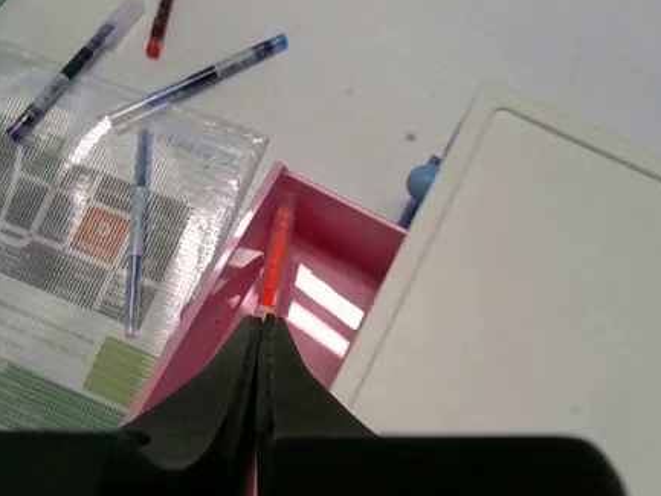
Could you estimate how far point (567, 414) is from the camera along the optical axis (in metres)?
0.237

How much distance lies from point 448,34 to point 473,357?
299 millimetres

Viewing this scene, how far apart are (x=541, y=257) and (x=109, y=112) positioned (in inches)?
12.56

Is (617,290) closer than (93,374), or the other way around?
(617,290)

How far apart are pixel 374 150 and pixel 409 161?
0.085 feet

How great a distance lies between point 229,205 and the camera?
414mm

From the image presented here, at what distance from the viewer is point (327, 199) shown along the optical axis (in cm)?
26.6

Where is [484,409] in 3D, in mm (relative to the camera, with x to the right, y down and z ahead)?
(60, 63, 236)

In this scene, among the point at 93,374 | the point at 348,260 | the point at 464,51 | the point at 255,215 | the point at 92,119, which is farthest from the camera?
the point at 464,51

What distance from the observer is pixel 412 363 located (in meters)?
0.239

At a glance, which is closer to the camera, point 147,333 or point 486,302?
point 486,302

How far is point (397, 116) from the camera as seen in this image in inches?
17.27

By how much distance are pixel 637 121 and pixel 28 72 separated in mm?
447

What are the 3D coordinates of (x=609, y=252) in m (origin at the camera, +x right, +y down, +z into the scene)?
(0.115, 0.002, 0.255)

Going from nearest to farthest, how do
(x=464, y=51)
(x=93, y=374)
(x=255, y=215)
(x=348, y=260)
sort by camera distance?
(x=255, y=215) < (x=348, y=260) < (x=93, y=374) < (x=464, y=51)

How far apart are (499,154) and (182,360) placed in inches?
6.40

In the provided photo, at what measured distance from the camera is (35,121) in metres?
0.418

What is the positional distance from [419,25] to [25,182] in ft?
1.022

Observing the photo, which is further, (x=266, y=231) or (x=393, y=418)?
(x=266, y=231)

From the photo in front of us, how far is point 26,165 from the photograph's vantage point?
41.4 cm

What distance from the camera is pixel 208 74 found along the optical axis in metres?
0.430

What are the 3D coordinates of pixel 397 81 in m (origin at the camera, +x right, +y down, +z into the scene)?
(0.049, -0.122, 0.446)

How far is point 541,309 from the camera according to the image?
0.247m
